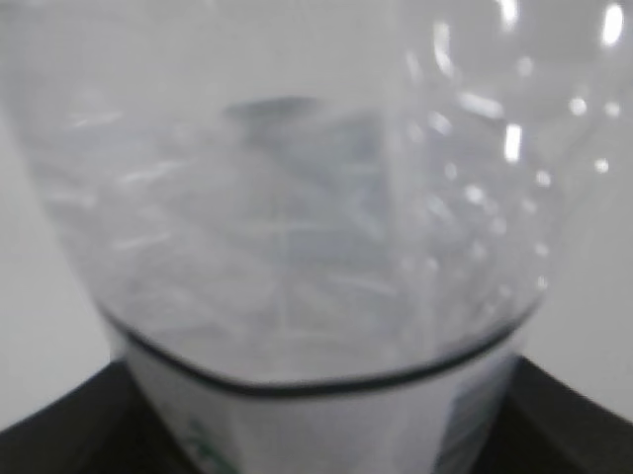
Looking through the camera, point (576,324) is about 31.3 cm away.
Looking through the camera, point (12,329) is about 30.9 cm away.
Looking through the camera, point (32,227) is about 34.4 cm away.
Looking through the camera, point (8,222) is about 32.2 cm away.
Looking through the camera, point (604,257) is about 32.3 cm away.
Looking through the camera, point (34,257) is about 34.1 cm away.
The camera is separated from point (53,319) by 35.2 cm.
